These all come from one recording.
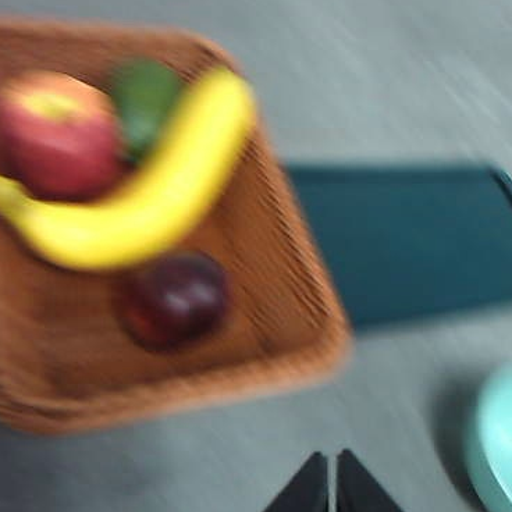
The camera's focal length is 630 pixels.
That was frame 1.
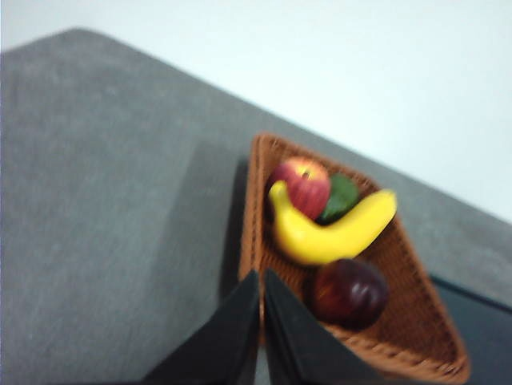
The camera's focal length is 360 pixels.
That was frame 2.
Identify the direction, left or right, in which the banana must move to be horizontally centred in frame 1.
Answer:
Right.
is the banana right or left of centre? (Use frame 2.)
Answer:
Right.
